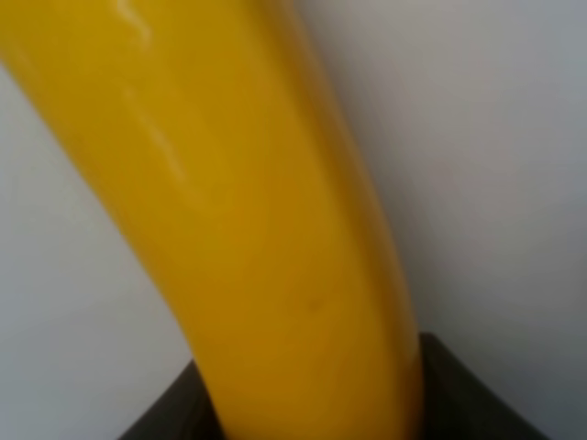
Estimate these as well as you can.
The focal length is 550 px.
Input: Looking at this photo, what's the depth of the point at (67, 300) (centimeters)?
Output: 11.9 cm
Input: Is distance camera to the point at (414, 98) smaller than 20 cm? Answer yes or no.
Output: yes
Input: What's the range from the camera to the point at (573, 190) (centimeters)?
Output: 11.7 cm
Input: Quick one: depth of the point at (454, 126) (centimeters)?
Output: 10.9 cm
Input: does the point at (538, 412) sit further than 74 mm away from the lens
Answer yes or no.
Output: yes
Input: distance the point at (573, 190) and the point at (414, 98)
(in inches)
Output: 1.6 in
